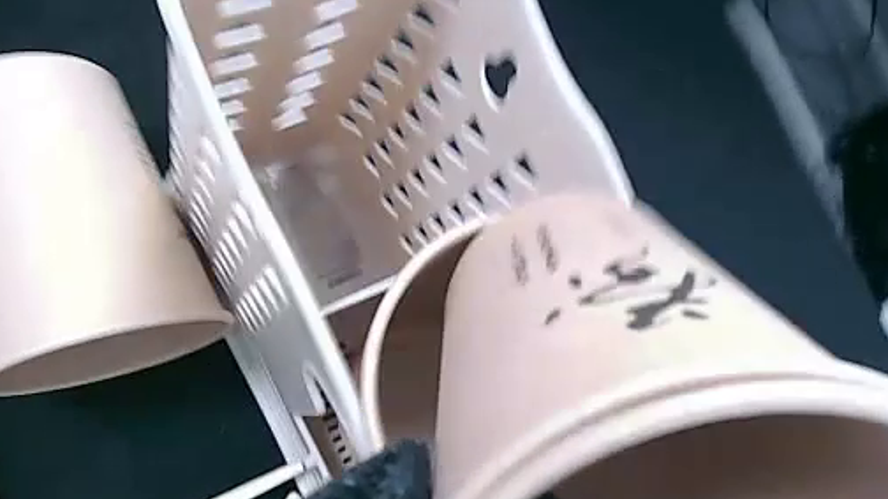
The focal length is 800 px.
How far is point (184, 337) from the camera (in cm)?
27.2
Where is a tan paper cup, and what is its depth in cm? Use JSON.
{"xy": [87, 290], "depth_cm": 21.4}
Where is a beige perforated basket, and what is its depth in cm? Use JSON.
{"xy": [377, 96], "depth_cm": 27.7}
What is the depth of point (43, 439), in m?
0.272
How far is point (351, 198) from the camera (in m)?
0.320
